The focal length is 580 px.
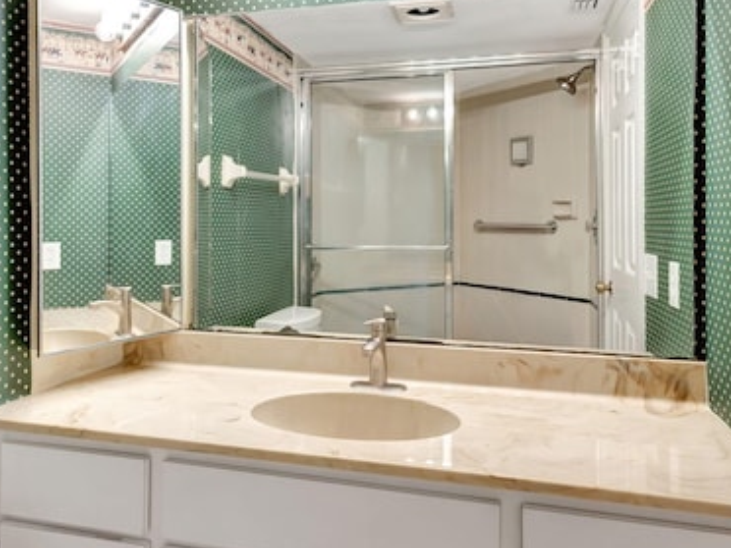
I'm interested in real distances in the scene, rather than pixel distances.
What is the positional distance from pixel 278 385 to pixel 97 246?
629mm

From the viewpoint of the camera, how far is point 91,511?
1.31 m

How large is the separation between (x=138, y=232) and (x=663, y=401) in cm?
147

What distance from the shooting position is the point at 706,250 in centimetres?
140

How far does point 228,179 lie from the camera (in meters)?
1.78

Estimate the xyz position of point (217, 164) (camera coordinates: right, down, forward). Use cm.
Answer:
(-47, -35, 179)

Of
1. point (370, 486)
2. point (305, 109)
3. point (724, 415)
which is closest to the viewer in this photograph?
point (370, 486)

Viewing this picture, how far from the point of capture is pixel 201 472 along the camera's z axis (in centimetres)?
124

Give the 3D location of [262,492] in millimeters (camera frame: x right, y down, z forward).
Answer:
(-207, 428, 1201)

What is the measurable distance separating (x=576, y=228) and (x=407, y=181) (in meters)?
0.47

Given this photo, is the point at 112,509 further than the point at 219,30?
No

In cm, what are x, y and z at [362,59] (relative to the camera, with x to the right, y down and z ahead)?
(-1, -61, 162)

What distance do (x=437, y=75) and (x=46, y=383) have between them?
53.3 inches

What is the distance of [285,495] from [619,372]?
0.89 metres

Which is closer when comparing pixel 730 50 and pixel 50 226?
pixel 730 50

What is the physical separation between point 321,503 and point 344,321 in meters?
0.66

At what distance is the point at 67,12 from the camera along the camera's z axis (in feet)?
4.71

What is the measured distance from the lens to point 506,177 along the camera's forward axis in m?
1.57

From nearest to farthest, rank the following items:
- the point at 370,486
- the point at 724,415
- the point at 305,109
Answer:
the point at 370,486
the point at 724,415
the point at 305,109

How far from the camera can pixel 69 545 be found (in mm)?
1333

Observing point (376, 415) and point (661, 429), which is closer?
point (661, 429)

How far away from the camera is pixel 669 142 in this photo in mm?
1421

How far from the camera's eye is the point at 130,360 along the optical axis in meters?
1.86
